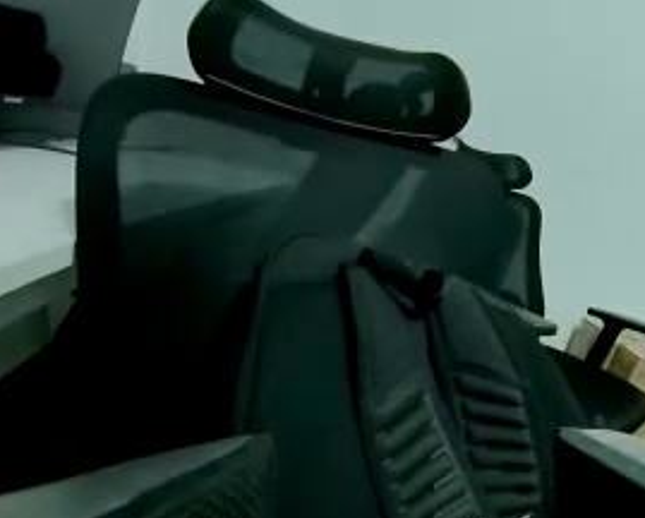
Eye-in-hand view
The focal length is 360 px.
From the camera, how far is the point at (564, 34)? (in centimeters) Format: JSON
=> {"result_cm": 119.3}
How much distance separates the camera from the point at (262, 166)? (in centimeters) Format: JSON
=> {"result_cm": 44.4}
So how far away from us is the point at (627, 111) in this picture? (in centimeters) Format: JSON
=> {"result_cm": 121.8}
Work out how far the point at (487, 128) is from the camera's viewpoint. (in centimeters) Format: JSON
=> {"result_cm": 133.8}
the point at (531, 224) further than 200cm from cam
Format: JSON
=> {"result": false}
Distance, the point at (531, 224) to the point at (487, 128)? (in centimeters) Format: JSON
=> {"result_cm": 44.6}
